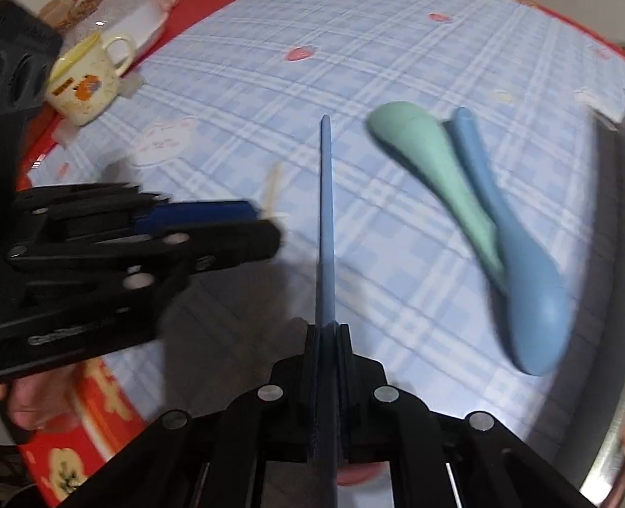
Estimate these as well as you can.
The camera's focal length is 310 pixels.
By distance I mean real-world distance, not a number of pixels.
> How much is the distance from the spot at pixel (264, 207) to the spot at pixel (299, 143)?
4.9 centimeters
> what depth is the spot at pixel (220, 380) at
13.3 centimeters
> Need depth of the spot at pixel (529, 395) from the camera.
10.2 centimeters
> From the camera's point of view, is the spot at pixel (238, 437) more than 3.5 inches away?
no
